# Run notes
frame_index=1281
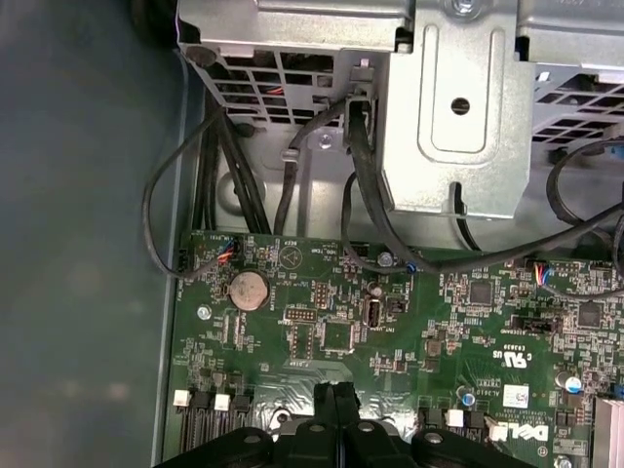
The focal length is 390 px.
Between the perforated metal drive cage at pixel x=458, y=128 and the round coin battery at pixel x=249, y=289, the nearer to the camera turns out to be the perforated metal drive cage.
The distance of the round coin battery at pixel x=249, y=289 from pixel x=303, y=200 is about 0.06 metres.
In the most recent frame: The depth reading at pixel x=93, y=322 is 0.14 metres.
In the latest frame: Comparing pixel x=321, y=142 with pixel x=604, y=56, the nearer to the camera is pixel x=604, y=56.
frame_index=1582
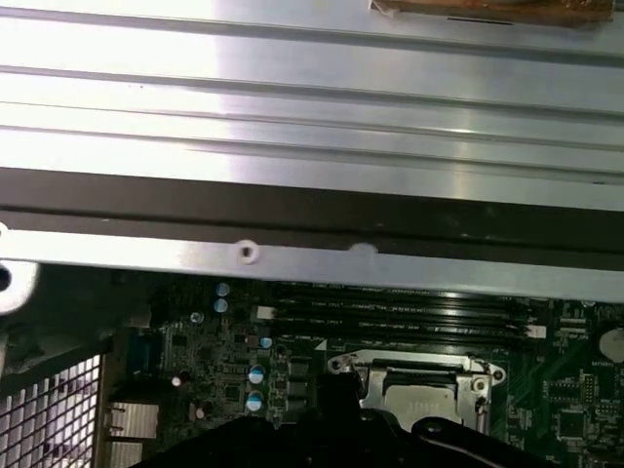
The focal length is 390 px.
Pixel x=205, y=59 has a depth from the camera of 0.25 metres.
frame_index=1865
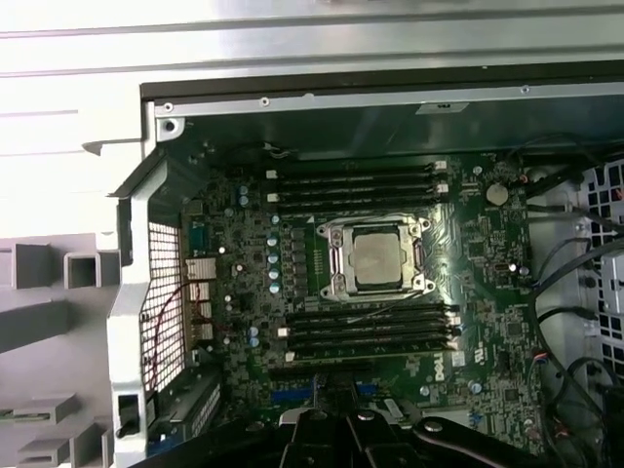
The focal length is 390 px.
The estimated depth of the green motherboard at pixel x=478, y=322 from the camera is 0.35 metres.
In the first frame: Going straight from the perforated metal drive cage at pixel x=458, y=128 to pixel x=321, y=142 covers 0.11 metres.
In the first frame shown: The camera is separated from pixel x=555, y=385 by 0.20 metres.
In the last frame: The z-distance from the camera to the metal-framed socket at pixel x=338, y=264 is 0.34 metres.
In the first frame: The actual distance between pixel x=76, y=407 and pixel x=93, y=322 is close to 0.03 metres.
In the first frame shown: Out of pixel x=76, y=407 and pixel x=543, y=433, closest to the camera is pixel x=76, y=407.
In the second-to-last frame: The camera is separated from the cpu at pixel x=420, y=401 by 0.21 metres.
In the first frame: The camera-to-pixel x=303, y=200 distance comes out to 0.22 metres.
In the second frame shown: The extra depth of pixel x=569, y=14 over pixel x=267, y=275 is 0.17 metres.
